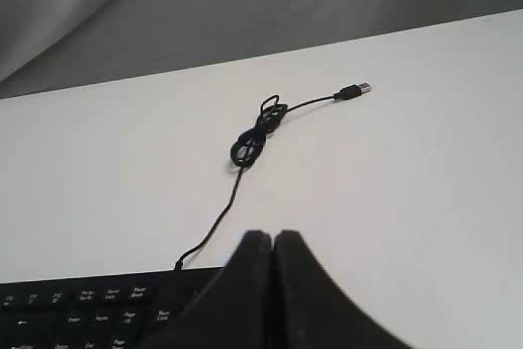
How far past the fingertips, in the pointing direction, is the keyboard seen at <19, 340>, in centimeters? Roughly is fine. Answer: about 16 cm
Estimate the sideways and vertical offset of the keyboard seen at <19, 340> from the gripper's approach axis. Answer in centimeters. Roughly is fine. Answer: 15 cm left; 15 cm down
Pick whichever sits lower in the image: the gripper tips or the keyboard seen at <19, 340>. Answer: the keyboard seen at <19, 340>
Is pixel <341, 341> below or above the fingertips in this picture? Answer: below
